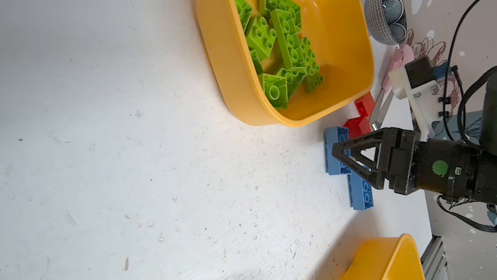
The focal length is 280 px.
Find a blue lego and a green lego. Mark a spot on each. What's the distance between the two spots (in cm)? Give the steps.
Blue lego: at (362, 201), depth ≈ 42.6 cm
Green lego: at (259, 35), depth ≈ 29.2 cm
Offset across the image ≈ 23.3 cm
Depth offset = 42.6 − 29.2 = 13.4 cm
Total distance = √(offset across the image² + depth offset²) = √(23.3² + 13.4²) = 26.9 cm
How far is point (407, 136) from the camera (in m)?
0.300
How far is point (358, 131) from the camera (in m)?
0.425
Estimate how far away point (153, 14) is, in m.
0.239
